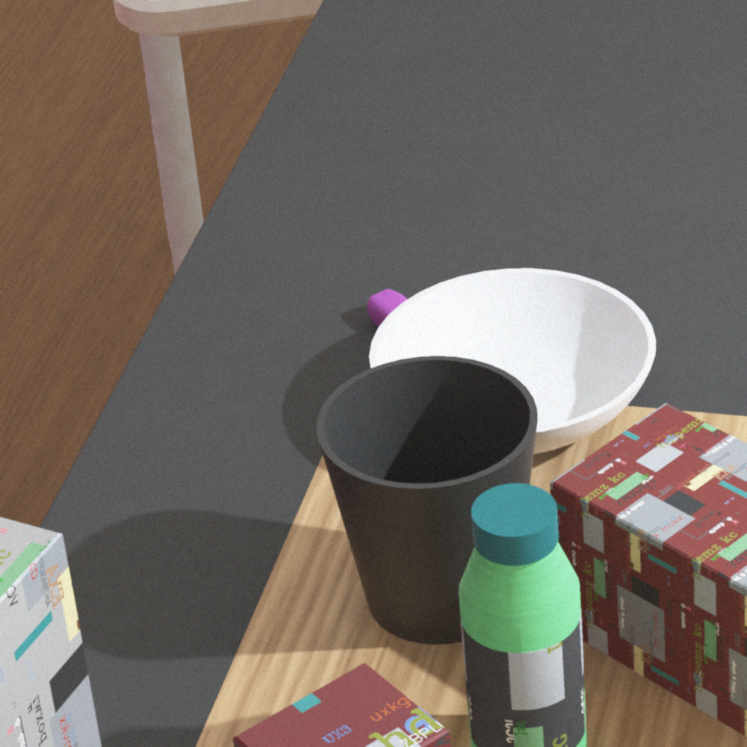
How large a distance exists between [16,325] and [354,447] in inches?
58.20

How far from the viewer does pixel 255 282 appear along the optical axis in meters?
1.326

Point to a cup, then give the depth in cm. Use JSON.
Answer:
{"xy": [417, 444], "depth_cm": 112.8}

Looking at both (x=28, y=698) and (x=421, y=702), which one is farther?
(x=421, y=702)

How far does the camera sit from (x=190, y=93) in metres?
2.873

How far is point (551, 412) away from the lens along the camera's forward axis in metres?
1.217

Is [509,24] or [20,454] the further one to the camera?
[20,454]

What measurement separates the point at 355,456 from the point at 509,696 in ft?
0.475

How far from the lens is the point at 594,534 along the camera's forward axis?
1.061 meters

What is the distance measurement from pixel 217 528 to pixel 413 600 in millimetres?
121

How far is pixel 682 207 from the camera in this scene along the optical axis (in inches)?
53.15

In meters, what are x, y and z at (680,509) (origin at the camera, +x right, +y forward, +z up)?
(0.114, 1.047, -0.051)

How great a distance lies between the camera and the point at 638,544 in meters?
1.043

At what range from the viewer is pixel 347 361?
1.268 metres

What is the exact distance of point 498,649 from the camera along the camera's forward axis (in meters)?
0.996

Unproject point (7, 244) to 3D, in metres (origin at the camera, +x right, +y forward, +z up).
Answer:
(-0.347, 2.665, 0.122)

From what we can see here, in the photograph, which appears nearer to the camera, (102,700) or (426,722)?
(426,722)

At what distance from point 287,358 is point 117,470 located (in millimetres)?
105
